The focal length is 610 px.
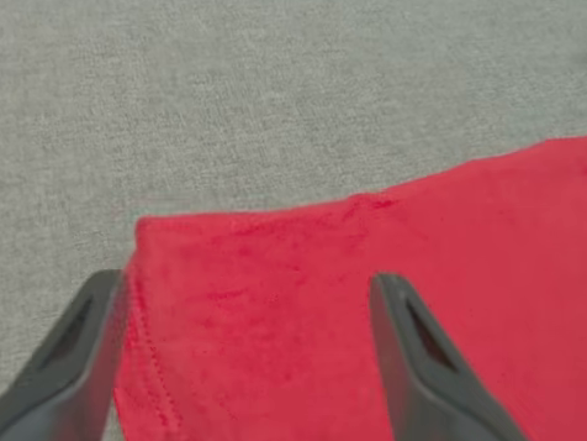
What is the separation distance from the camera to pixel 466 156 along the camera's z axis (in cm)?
27.2

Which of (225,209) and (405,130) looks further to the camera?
(405,130)

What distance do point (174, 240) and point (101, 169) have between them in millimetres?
48

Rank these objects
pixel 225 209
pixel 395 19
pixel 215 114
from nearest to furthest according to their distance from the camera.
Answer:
pixel 225 209, pixel 215 114, pixel 395 19

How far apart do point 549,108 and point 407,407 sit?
0.830 feet

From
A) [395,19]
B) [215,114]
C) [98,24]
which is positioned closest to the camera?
[215,114]

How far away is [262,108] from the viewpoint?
0.886 ft

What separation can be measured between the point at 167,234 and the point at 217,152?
5.0cm

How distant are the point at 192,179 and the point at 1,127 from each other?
0.273ft

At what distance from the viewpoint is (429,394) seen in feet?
0.265

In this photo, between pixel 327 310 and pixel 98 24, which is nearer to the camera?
pixel 327 310

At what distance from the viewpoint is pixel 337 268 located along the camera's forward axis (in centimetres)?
22.2

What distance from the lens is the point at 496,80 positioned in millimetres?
308

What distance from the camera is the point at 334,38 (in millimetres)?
309

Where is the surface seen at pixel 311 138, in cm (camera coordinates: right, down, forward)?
(0.7, -3.5, 26.3)

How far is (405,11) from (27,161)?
0.212 meters

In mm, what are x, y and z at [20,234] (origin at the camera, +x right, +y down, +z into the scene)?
(-100, 5, 213)

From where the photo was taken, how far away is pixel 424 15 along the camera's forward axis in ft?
1.100

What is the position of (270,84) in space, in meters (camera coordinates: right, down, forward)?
(-0.011, -0.062, 0.280)

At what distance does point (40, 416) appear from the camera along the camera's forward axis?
0.233 feet

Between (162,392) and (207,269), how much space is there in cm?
4.6

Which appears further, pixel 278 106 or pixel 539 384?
pixel 278 106

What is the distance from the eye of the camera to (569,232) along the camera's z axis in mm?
256
